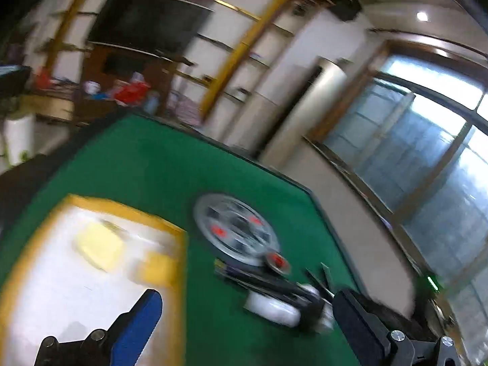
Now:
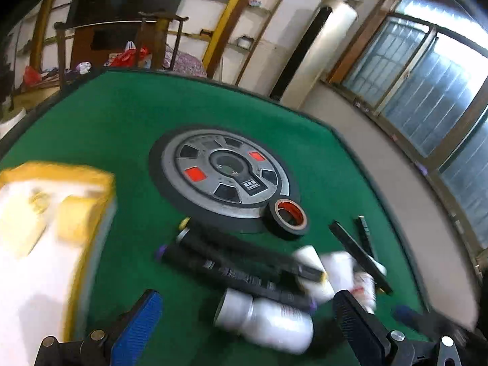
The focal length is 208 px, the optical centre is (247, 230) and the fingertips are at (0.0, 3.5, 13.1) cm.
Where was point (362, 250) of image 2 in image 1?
[324, 287]
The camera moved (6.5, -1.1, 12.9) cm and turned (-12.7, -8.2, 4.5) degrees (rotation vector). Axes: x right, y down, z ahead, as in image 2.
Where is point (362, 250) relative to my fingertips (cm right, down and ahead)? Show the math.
In image 1: (324, 287)
Lens distortion: too large to triangulate
Estimated depth: about 22.5 cm
Right of the camera: about 14.1 cm
Down from the camera: about 2.5 cm
From the fingertips = (right, down, depth) - fingertips = (14.1, 2.5, 22.5) - (0.0, 3.5, 13.1) = (14.1, -1.0, 9.4) cm
Between the fingers? no
